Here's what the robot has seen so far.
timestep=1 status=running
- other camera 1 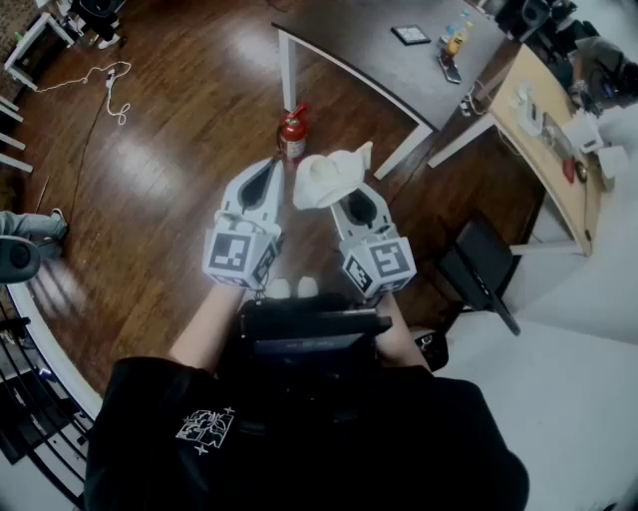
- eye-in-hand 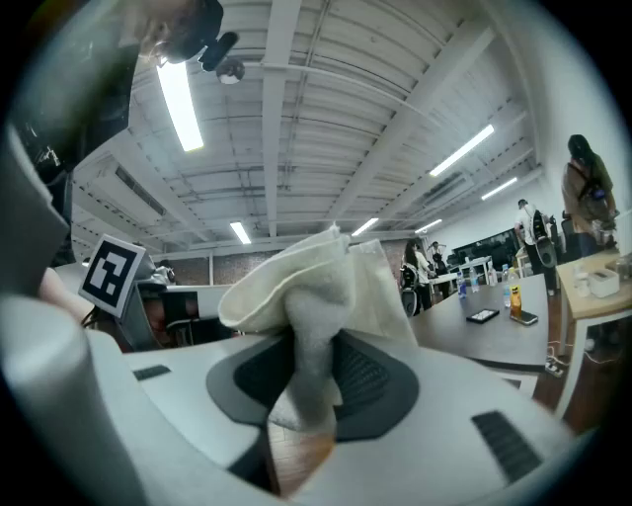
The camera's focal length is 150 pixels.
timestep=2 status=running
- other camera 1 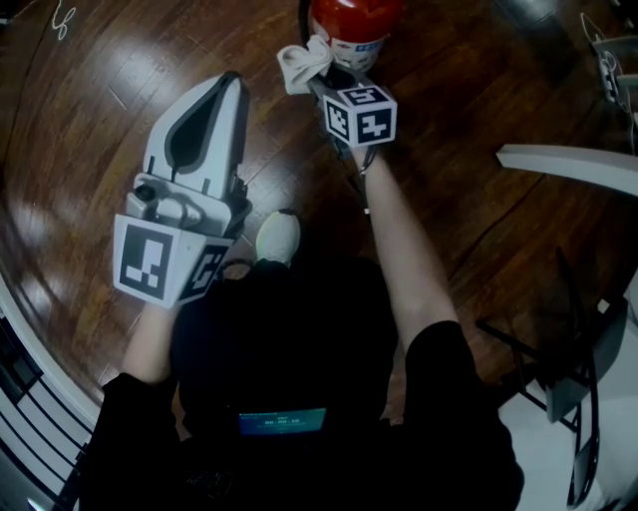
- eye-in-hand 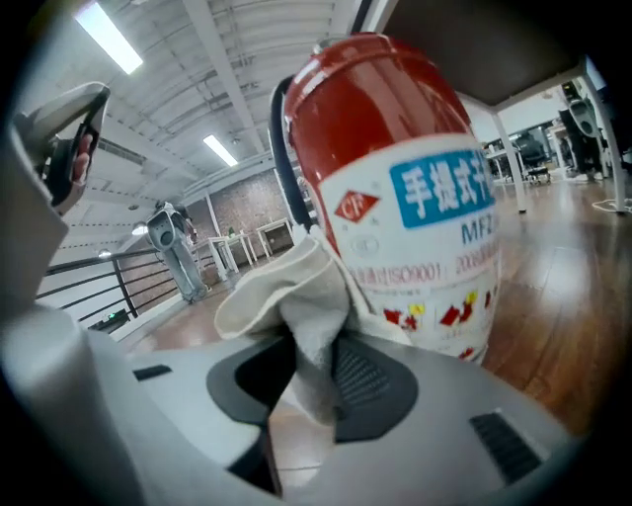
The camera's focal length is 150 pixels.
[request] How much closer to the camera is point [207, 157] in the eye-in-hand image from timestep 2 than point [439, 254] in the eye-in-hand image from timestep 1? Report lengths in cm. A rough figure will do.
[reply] 68cm.
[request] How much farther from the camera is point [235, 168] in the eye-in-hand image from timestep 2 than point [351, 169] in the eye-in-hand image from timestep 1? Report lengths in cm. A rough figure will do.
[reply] 93cm.
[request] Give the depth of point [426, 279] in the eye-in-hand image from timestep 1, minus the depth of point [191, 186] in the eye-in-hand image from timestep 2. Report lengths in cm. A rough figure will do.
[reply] -114cm.
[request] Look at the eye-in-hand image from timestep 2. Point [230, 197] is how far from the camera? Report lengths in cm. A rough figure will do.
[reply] 374cm.
